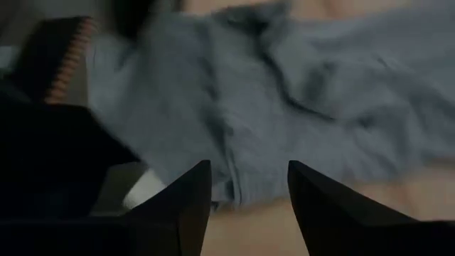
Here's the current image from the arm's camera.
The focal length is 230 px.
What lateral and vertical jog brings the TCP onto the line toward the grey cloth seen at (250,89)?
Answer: right: 0.013 m; up: 0.010 m
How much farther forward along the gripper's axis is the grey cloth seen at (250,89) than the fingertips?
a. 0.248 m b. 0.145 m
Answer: b
